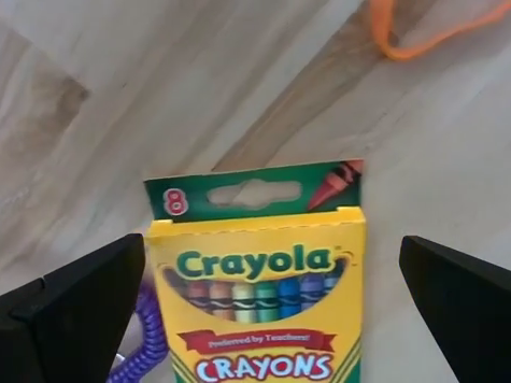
**Question:** The crayon box at column 258, row 286 is how far from the camera in cm? No need to be exact. Just the number.
**Answer:** 12

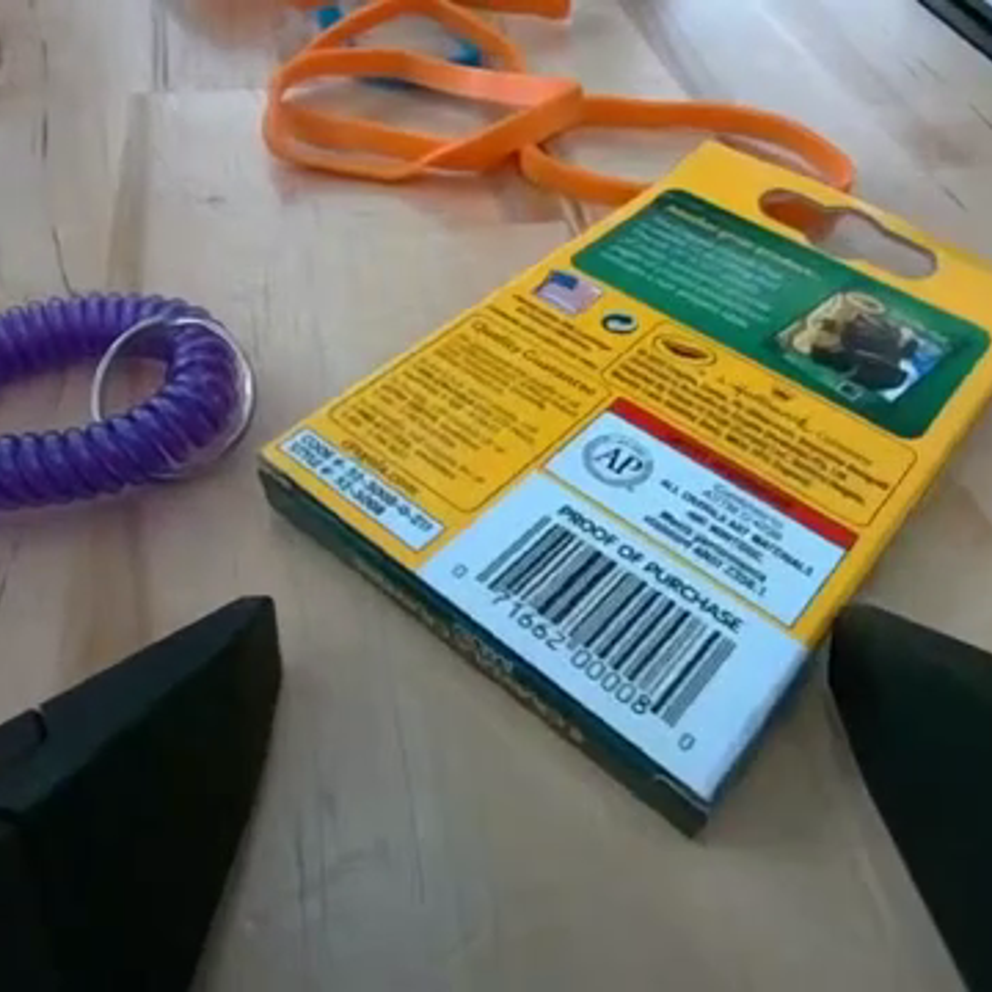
**Question:** The flat yellow-and-green crayon box at column 665, row 524 is how far from the camera in cm? No need to be exact. Just the number.
**Answer:** 12

